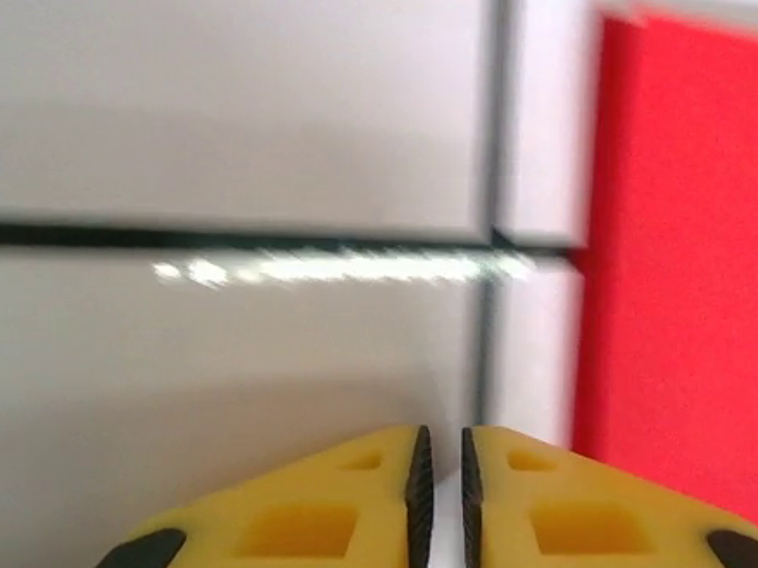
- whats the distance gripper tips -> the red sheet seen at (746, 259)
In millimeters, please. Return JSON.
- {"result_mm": 68}
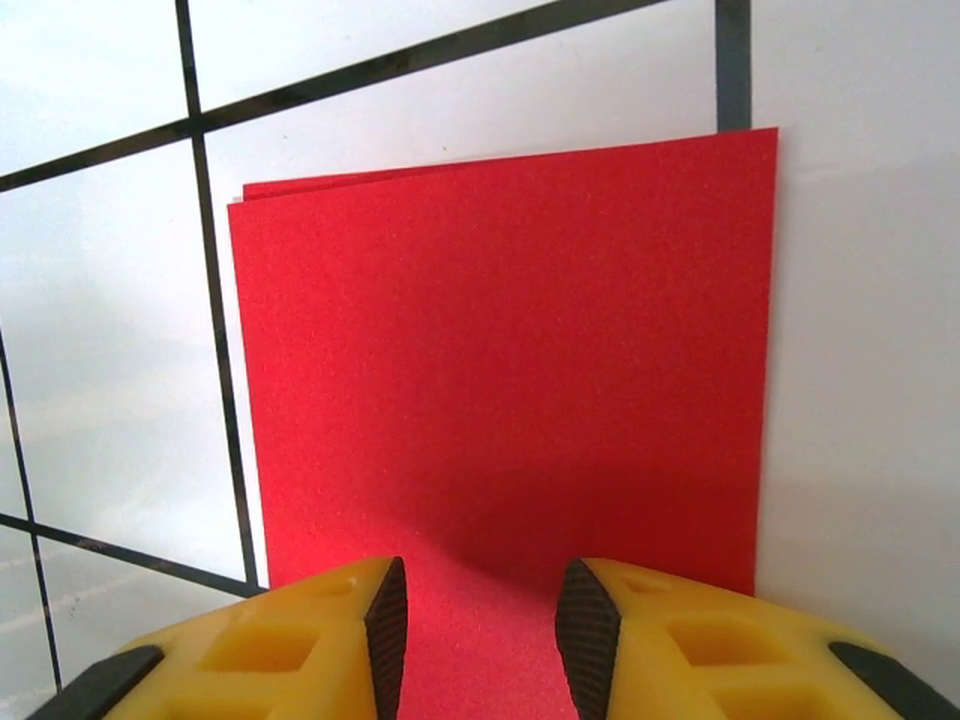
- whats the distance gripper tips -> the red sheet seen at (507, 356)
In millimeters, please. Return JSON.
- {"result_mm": 36}
